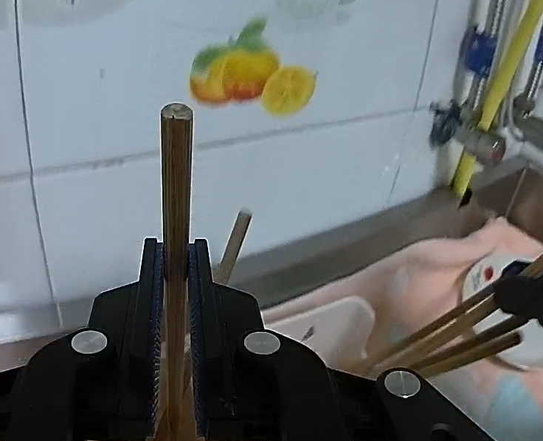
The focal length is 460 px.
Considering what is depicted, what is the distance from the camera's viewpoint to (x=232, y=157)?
31.3 cm

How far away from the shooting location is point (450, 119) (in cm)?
42.8

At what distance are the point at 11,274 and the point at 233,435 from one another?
0.255 m

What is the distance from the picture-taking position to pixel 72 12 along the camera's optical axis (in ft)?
0.644

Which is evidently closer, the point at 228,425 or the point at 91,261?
the point at 228,425

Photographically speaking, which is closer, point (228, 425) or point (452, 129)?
point (228, 425)

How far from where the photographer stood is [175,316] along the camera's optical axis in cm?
11.8

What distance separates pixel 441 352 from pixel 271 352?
19.6cm

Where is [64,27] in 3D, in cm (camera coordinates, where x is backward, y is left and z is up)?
(-19.9, 10.4, 9.7)

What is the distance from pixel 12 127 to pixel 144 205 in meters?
0.105

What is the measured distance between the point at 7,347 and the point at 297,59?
0.927 ft

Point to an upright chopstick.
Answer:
(176, 192)

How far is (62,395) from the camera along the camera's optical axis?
0.065 meters

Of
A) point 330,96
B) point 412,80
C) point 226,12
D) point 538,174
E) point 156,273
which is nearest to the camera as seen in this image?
point 156,273

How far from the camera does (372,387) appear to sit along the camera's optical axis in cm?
8.0

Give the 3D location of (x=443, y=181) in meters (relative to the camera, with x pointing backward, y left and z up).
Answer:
(-0.515, -0.207, 0.039)

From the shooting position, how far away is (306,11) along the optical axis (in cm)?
27.7

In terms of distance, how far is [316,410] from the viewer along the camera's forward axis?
7.0 centimetres
